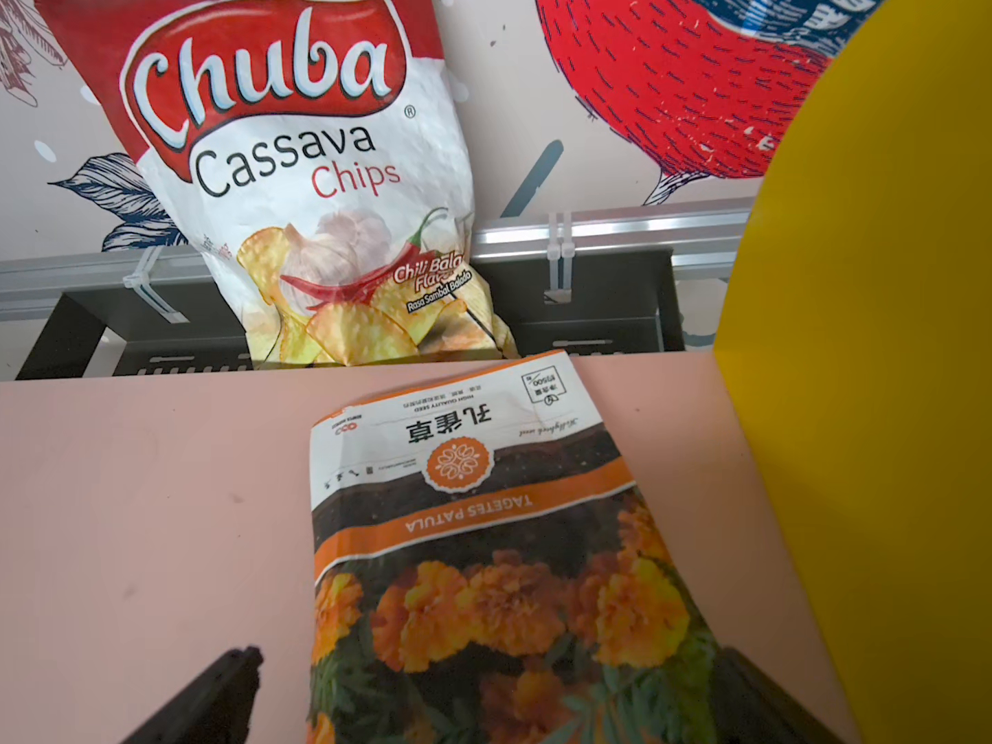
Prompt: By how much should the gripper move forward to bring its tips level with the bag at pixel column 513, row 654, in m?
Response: 0.018 m.

